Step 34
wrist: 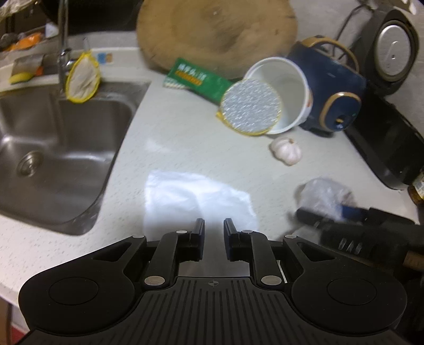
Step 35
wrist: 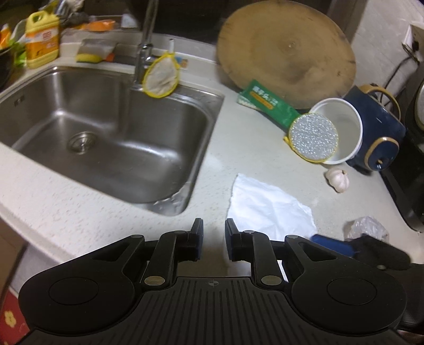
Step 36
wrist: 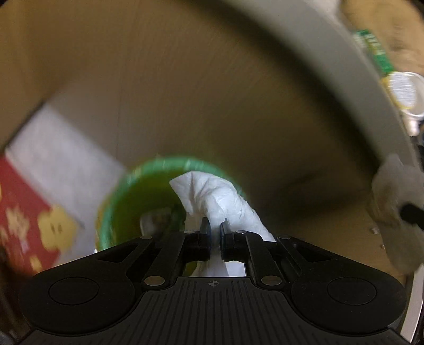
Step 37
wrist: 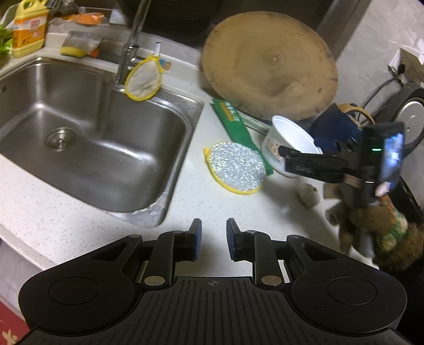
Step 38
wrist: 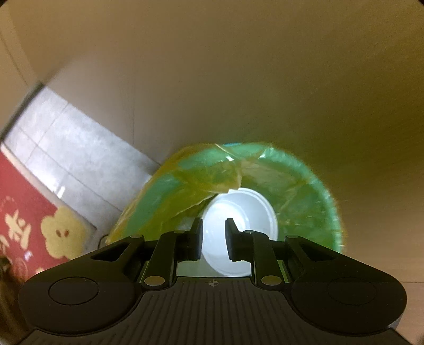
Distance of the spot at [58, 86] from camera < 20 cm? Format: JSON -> {"answer": false}
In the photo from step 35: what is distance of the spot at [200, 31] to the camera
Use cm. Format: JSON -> {"answer_cm": 47}
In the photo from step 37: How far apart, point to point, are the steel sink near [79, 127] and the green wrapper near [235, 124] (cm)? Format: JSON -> {"answer_cm": 49}
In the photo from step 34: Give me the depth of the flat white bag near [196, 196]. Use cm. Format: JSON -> {"answer_cm": 24}
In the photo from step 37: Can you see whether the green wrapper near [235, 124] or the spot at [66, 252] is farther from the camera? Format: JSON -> {"answer": "green wrapper near [235, 124]"}
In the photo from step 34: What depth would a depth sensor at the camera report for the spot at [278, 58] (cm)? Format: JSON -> {"answer_cm": 30}
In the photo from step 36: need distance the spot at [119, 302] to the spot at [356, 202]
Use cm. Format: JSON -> {"answer_cm": 39}
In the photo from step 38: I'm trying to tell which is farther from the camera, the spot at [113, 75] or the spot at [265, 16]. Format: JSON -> {"answer": "spot at [113, 75]"}
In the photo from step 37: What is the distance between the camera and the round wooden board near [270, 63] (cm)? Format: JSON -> {"answer_cm": 46}
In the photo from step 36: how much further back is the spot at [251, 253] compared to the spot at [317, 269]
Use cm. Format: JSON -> {"answer_cm": 2}
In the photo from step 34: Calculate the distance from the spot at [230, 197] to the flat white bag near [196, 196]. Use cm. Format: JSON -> {"answer_cm": 4}
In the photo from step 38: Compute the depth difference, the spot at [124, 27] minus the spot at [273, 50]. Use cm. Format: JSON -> {"answer_cm": 4}
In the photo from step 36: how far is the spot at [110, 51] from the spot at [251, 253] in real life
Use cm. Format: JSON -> {"answer_cm": 37}
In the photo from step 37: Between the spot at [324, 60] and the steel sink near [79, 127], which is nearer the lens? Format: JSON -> {"answer": "spot at [324, 60]"}
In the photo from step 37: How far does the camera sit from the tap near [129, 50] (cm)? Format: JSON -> {"answer_cm": 40}
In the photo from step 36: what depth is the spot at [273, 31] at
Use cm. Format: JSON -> {"answer_cm": 15}
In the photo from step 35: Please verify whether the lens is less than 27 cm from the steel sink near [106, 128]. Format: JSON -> {"answer": false}
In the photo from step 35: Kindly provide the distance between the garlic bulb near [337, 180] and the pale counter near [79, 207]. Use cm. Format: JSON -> {"answer_cm": 42}
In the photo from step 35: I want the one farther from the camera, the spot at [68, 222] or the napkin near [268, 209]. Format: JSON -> {"answer": "napkin near [268, 209]"}
